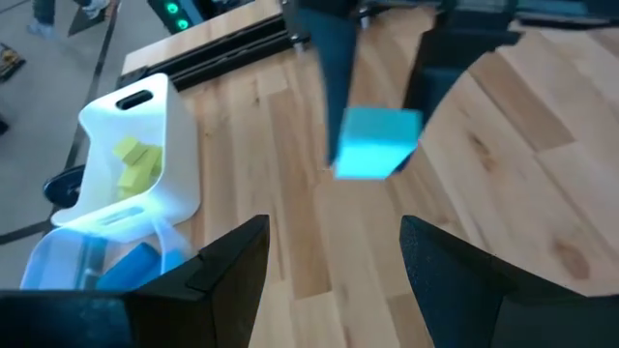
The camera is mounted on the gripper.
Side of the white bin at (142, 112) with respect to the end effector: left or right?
Left.

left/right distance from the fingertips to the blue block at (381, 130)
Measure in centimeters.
Right by 2.1 cm.

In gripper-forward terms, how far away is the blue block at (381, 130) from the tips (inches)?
Approx. 1.7 in.

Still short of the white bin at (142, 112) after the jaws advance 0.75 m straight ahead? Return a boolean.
False

